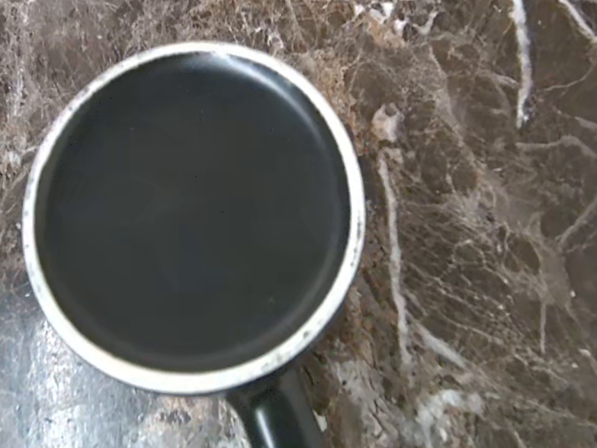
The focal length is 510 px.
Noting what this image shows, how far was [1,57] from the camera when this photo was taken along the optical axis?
9.06 inches

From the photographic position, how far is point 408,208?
0.220m

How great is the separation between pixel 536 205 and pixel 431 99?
5.9 cm

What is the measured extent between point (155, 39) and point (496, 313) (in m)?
0.186

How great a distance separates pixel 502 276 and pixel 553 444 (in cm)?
5.7

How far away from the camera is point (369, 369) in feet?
0.660

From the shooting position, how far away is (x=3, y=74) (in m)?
0.228

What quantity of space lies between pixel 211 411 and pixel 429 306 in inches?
3.62

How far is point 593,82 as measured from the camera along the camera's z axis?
240 millimetres

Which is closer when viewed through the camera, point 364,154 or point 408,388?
point 408,388

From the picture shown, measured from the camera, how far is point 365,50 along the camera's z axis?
240 mm

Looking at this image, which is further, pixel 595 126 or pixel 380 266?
pixel 595 126

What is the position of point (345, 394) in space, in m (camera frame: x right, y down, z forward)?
(0.016, 0.059, 0.198)

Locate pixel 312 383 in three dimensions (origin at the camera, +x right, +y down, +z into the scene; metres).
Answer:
(0.004, 0.056, 0.198)

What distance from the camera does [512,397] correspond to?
202mm

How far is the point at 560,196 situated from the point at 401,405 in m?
0.103

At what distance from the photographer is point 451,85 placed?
237 millimetres

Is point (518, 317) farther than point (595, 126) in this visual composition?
No

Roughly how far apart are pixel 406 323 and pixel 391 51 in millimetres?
115

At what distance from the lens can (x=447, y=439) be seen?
0.196m

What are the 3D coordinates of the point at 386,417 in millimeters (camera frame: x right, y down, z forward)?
(31, 66, 197)
